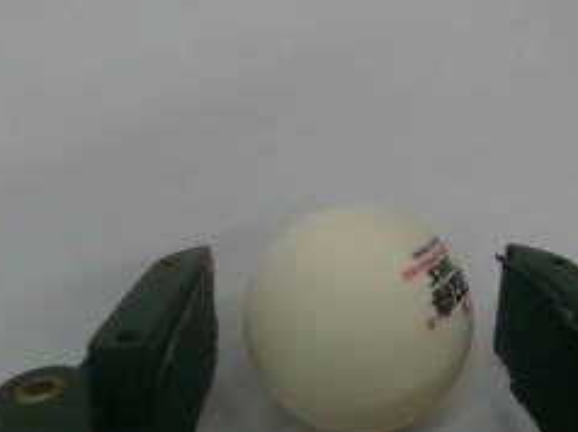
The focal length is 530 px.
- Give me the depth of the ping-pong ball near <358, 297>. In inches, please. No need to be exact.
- ~3 in
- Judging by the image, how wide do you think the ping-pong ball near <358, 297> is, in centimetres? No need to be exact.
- ~4 cm
